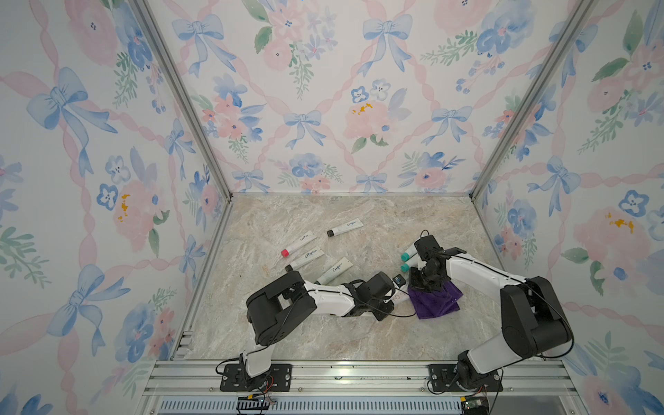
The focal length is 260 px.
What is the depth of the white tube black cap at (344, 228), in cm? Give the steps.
Edge pixels: (326, 235), (361, 222)
Actual size ≈ 16.5 cm
Size in the image = √((361 - 326)² + (235 - 222)²) = 37 px
Depth = focal length × actual size / size in the image = 260 × 16.5 / 37 = 115.9 cm
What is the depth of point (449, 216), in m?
1.156
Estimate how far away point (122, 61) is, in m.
0.652
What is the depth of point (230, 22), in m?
0.753
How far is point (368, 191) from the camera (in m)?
1.261
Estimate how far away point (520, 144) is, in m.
0.967
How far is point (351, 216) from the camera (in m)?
1.155
